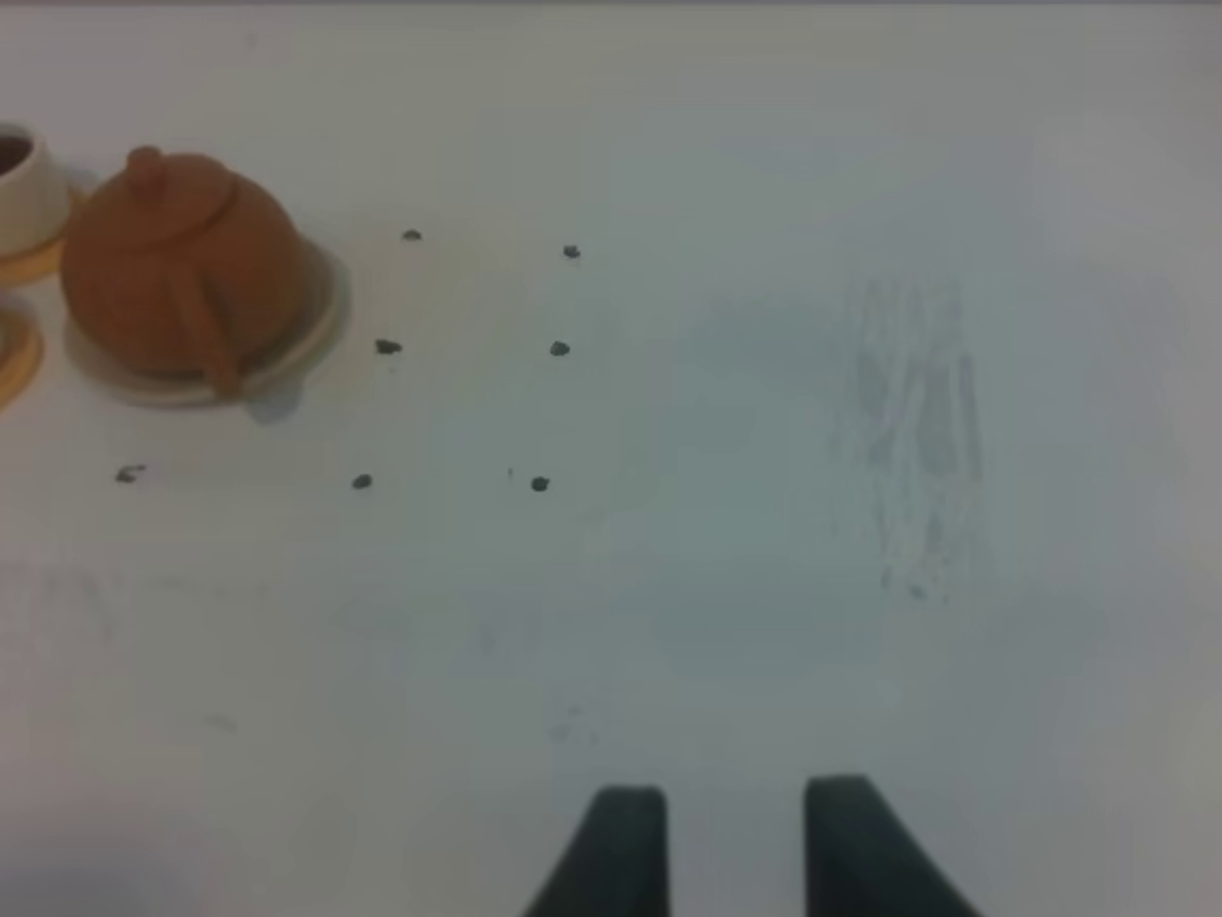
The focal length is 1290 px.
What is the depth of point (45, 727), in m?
0.42
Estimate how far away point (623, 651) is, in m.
0.43
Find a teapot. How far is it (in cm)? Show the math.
Position in the image: (181, 263)
Opposite edges: (114, 358), (255, 183)
Size in the image = sqrt((255 - 114)^2 + (358 - 183)^2) = 225 px
Actual size ≈ 8.4 cm
Depth = focal length * actual size / size in the image = 1290 * 8.4 / 225 = 48.2 cm
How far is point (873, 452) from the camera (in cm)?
47.8
